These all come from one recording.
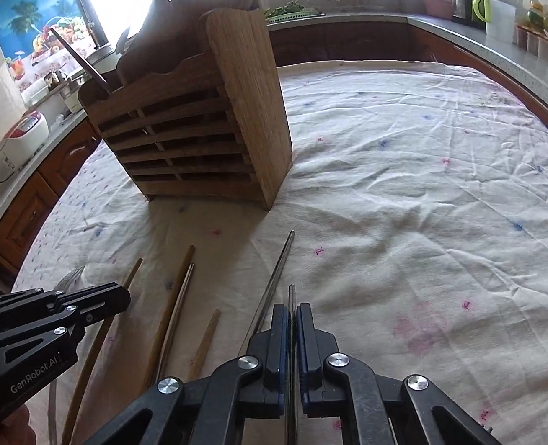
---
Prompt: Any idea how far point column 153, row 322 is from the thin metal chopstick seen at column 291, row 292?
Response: 9.4 cm

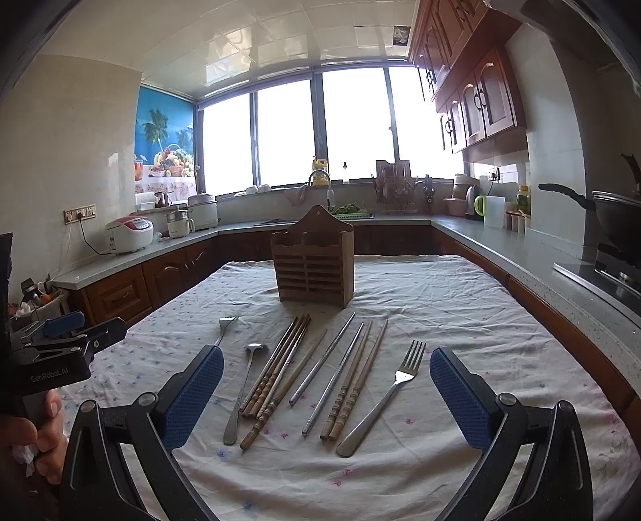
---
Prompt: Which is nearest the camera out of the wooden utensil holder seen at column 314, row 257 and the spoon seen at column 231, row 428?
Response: the spoon

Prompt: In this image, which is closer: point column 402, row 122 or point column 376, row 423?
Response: point column 376, row 423

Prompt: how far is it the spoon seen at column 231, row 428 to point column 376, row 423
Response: 14.2 cm

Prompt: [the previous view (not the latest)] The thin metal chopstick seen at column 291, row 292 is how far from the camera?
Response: 14.1 cm

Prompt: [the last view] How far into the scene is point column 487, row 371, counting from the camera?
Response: 23.6 cm

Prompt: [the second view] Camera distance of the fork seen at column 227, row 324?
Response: 39.4 cm

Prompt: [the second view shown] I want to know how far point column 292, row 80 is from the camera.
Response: 183.4 cm

